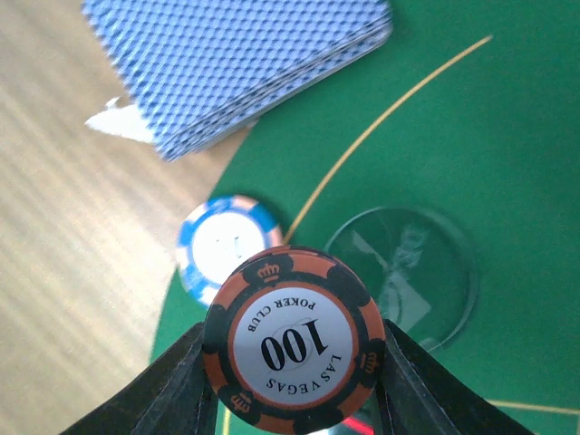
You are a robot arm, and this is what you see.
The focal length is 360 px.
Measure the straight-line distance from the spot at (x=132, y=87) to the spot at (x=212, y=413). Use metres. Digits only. 0.109
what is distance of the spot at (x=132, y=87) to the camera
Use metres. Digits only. 0.125
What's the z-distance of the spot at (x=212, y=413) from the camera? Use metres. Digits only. 0.091
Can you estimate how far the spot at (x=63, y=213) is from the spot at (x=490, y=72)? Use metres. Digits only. 0.184
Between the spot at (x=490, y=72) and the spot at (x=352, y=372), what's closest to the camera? spot at (x=352, y=372)
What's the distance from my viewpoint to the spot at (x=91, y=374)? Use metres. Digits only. 0.153
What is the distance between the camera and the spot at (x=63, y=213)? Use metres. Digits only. 0.152
